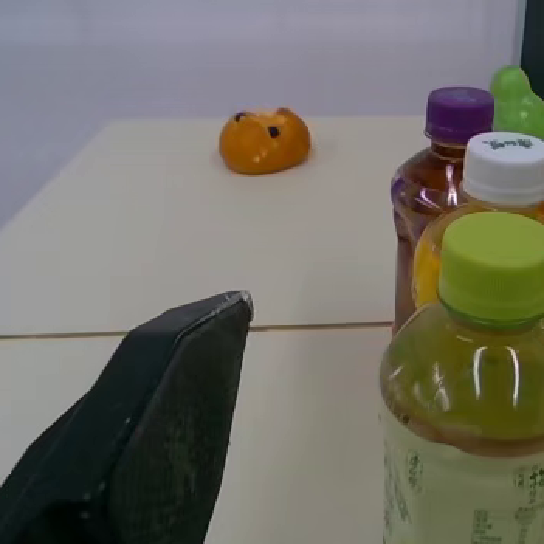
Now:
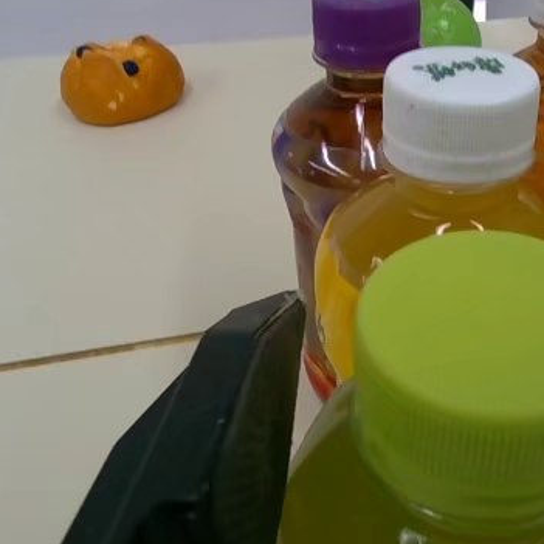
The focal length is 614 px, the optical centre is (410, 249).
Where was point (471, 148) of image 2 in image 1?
[510, 185]
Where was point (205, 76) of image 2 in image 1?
[327, 143]
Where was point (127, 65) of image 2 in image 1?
[271, 130]
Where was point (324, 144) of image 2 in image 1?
[425, 189]
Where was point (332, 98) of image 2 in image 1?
[433, 160]
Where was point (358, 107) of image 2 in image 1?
[449, 166]
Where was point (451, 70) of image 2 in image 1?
[503, 144]
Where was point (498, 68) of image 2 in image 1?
[529, 145]
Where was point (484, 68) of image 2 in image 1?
[521, 145]
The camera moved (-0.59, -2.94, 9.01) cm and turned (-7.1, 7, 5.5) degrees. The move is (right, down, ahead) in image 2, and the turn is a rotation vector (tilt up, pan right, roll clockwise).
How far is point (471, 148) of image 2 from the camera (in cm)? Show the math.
Same point in image 1: (510, 185)
Lens distortion: small
Without the rotation = (510, 185) rotated by (7.1, -7, -5.5) degrees = (425, 102)
Disparity in x = 425 − 471 = -46 px
Pixels from centre = 425 − 410 = 15 px
Depth = (focal length × move right − pixels from centre × move ahead) ÷ disparity = (614 × (-0.59) − 15 × 9.01) ÷ (-46) = (-362.26 − 135.15) ÷ (-46) = -497.41 ÷ (-46) = 10.8 cm
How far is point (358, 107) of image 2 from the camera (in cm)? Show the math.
Same point in image 1: (449, 166)
Lens distortion: small
Without the rotation = (449, 166) rotated by (7.1, -7, -5.5) degrees = (362, 87)
Disparity in y = 87 − 107 = -20 px
Pixels from centre = 87 − 249 = -162 px
Depth = (focal length × move down − pixels from centre × move ahead) ÷ disparity = (614 × (-2.94) − (-162) × 9.01) ÷ (-20) = (-1805.16 − (-1459.62)) ÷ (-20) = -345.54 ÷ (-20) = 17.3 cm
